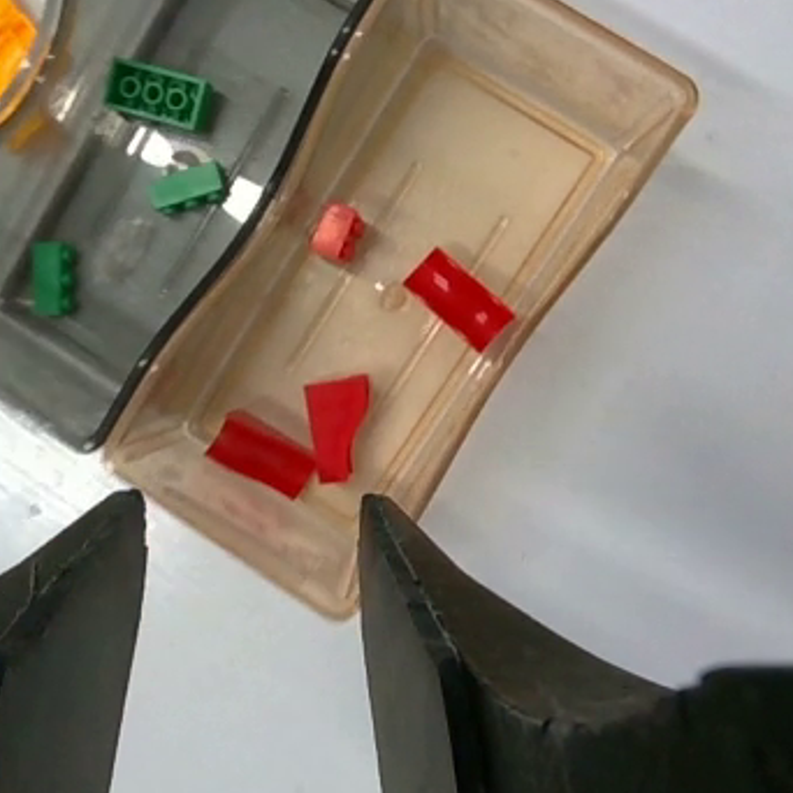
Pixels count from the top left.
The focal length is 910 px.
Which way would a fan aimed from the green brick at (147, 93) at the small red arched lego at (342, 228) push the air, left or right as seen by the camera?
right
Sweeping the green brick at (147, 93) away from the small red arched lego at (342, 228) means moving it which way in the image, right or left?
left
